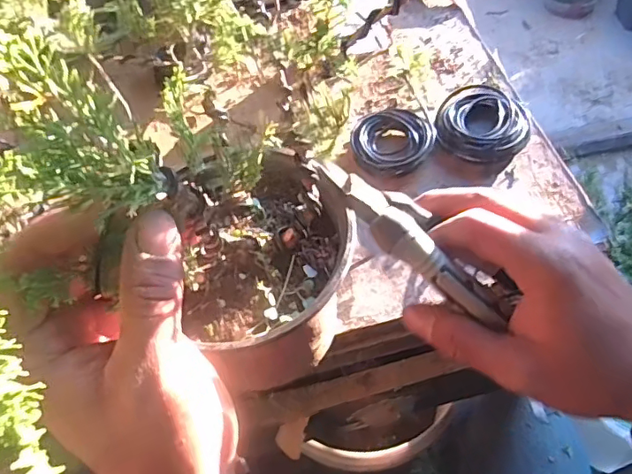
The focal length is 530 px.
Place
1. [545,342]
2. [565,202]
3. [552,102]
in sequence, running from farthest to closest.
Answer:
[552,102]
[565,202]
[545,342]

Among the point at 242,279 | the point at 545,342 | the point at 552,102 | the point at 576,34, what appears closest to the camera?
the point at 545,342

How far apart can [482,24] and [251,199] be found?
4.963 feet

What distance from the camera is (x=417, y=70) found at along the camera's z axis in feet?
1.894

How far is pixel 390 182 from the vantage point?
0.501 metres

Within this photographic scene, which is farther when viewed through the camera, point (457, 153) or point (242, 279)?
point (457, 153)

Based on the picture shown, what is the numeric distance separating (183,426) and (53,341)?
6.0 centimetres

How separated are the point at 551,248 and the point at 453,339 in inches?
2.47

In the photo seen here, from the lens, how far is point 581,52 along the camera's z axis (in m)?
1.503

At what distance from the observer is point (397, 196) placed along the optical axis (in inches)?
10.70

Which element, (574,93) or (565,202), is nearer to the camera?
(565,202)

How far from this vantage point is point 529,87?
1436mm

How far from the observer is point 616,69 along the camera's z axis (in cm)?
142.7

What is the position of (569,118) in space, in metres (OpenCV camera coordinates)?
(0.663, -0.311, 1.350)

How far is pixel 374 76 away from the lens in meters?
0.577

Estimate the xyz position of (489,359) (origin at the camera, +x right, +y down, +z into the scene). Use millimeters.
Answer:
(81, 57, 244)

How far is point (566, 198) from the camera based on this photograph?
46.9 centimetres

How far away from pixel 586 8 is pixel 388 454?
153.9cm

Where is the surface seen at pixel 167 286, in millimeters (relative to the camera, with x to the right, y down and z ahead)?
(-56, 19, 203)

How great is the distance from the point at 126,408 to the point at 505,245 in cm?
17.1

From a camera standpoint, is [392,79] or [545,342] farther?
[392,79]

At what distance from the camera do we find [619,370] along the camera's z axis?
0.229 meters

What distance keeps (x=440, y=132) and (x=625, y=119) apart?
99.0 centimetres
